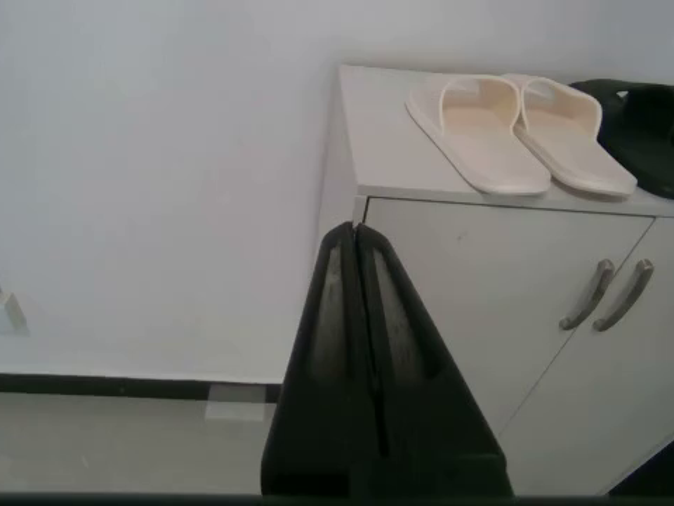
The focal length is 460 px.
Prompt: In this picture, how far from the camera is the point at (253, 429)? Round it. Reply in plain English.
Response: The camera depth at the point at (253, 429) is 42 inches.

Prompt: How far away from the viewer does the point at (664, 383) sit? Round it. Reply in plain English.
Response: The point at (664, 383) sits 25 inches from the camera.

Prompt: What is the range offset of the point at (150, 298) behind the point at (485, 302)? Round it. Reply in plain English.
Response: Taking the point at (485, 302) as the reference, the point at (150, 298) is farther away by 15 inches.

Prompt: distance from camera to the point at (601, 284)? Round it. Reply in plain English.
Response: The camera's distance to the point at (601, 284) comes out to 19 inches.

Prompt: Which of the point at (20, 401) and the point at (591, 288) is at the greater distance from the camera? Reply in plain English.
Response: Of the point at (20, 401) and the point at (591, 288), the one sitting further away is the point at (20, 401).

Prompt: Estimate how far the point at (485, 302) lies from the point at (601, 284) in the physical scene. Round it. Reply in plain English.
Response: The actual distance between the point at (601, 284) and the point at (485, 302) is close to 5 inches.

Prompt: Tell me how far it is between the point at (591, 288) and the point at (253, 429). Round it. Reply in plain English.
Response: Measured in 3D, the distance from the point at (591, 288) to the point at (253, 429) is 33 inches.

